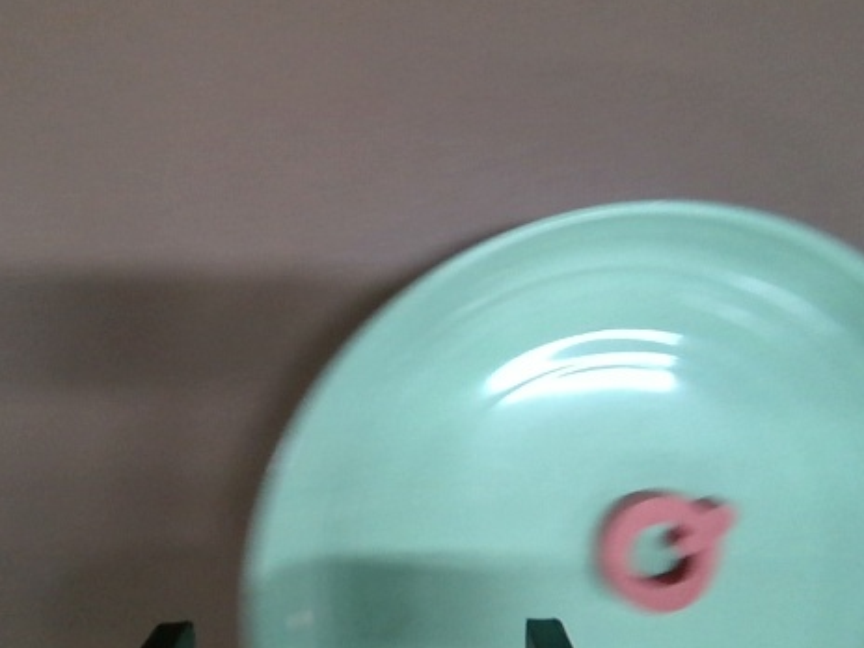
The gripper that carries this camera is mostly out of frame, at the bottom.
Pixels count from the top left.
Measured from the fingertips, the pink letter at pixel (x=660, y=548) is 8.7 cm away.
